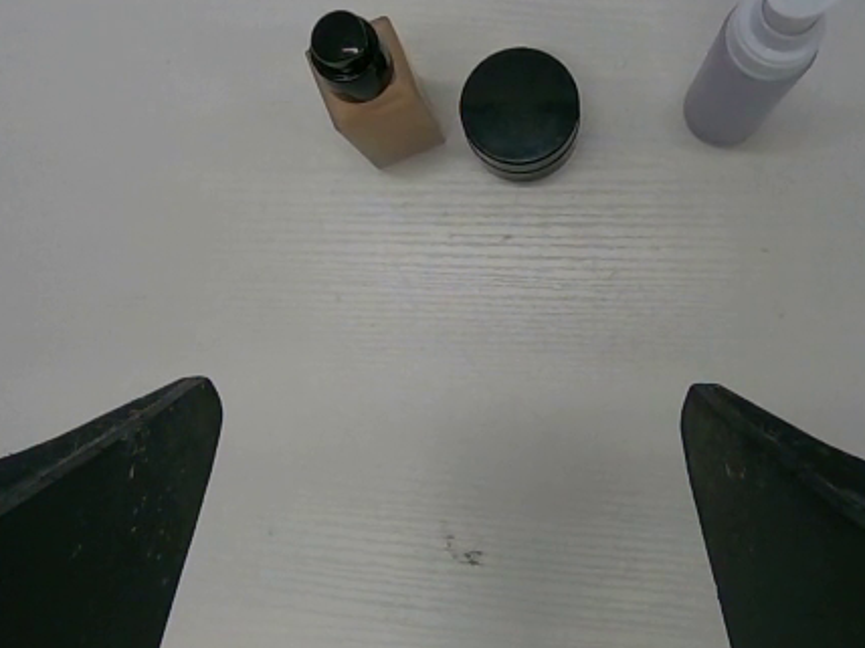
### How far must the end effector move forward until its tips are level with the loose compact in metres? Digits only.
0.157

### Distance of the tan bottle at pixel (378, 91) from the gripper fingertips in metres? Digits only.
0.141

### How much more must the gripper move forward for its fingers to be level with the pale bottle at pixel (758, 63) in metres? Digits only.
0.125

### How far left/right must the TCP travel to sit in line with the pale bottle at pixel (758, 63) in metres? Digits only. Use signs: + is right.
+0.089

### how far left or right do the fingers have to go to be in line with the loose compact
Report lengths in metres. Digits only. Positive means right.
+0.019

